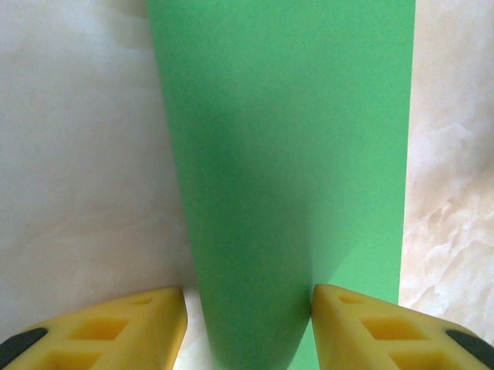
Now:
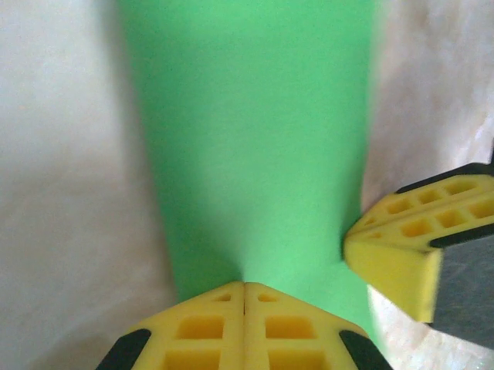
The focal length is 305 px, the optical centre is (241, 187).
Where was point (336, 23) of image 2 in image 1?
[391, 36]
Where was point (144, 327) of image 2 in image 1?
on the gripper
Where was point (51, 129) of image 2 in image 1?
[55, 176]
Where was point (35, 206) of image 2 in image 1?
[41, 244]
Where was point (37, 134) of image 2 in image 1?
[42, 181]
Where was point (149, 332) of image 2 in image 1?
on the gripper
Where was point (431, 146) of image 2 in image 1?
out of view
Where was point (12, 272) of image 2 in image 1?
[22, 300]
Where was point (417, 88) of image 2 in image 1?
out of view
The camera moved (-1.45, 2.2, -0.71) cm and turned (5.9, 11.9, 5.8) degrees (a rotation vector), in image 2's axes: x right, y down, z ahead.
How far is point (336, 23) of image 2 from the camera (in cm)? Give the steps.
Match in image 1: (391, 36)
Lens distortion: small
With the camera's turn undone = (391, 36) rotated by (-5.9, -11.9, -5.8) degrees = (302, 72)
Shift in y = 72 − 23 = 49 px
Pixels from centre = 72 − 187 = -115 px
Depth = (focal length × move down − pixels from centre × move ahead) / shift = (305 × 2.2 − (-115) × (-0.71)) / 49 = (671 − 81.65) / 49 = 589.35 / 49 = 12.0 cm
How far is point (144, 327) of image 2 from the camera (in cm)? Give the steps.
Match in image 1: it moves with the camera, so can't triangulate
Depth ≈ 6.5 cm
